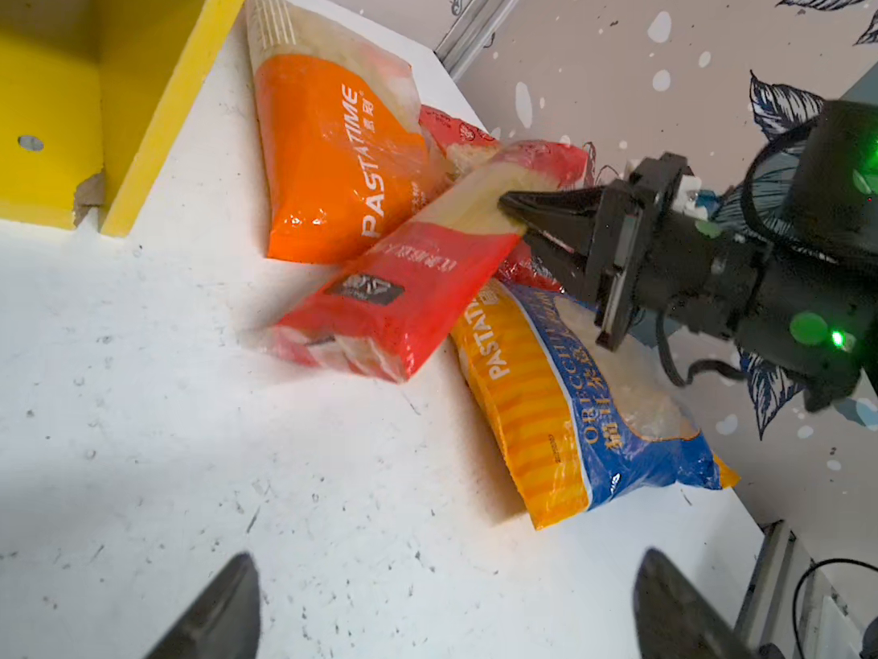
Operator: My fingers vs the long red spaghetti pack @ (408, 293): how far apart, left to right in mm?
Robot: 15 millimeters to the left
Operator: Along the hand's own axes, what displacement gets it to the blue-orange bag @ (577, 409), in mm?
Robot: 91 millimeters to the right / 150 millimeters down / 214 millimeters forward
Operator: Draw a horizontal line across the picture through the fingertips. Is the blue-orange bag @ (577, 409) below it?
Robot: no
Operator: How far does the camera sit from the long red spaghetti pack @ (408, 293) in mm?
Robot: 275 millimeters
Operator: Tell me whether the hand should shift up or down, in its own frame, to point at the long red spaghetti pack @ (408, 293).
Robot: down
